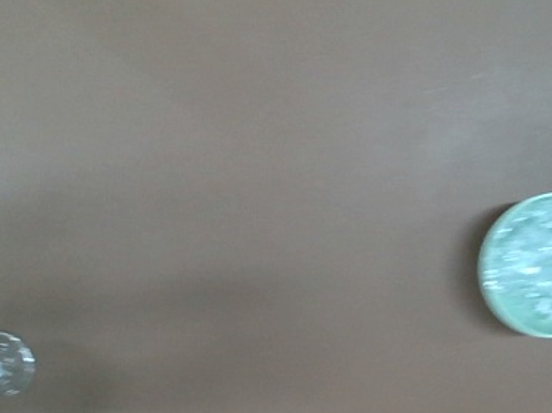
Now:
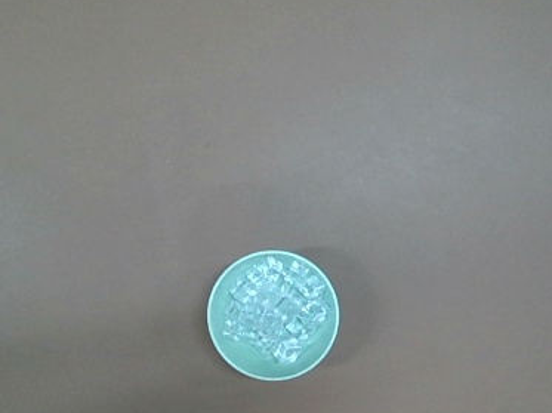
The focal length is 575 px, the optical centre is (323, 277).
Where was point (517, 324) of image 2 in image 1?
out of view
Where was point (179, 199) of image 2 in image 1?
[444, 131]
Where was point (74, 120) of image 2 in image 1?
[336, 37]
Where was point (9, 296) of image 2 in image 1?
[246, 229]
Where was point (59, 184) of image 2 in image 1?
[313, 107]
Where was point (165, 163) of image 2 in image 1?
[432, 90]
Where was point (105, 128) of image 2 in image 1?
[370, 47]
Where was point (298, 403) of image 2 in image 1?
[550, 365]
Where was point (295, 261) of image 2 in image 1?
out of view
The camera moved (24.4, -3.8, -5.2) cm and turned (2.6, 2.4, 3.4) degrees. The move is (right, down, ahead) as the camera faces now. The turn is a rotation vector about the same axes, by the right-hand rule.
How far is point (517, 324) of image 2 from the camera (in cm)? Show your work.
Same point in image 1: out of view, so can't triangulate
Depth by eye ≈ 64.1 cm
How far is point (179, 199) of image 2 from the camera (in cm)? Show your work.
Same point in image 1: (444, 131)
Lens distortion: small
With the camera's turn undone = (444, 131) rotated by (-2.6, -2.4, -3.4) degrees = (410, 153)
Disparity in x = 410 - 179 = 231 px
Pixels from centre = 410 - 323 = 87 px
Depth = (focal length * move right - pixels from centre * move ahead) / disparity = (575 * 24.4 - 87 * (-5.2)) / 231 = (14030 - (-452.4)) / 231 = 14482.4 / 231 = 62.7 cm
